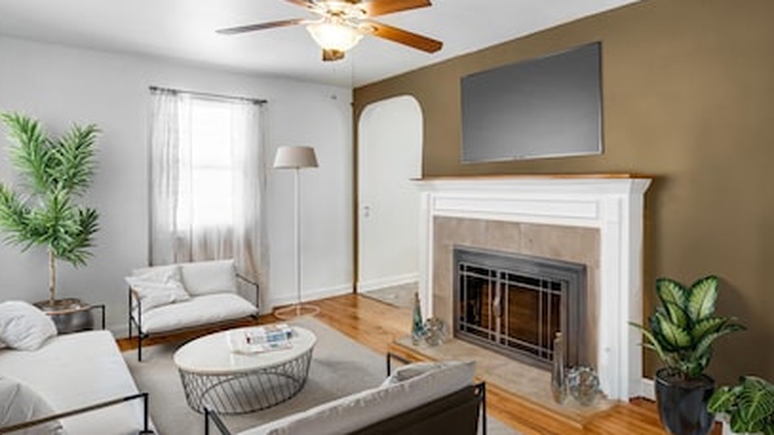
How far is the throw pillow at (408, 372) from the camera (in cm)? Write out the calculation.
Edge pixels: (383, 384), (440, 363)
True span ≈ 26.9 cm
Apparent span = √((440 − 383)² + (384 − 363)²) = 61 px
Focal length ≈ 470 px
Distance = focal length × true span ÷ apparent span = 470 × 26.9 ÷ 61 = 207.3 cm
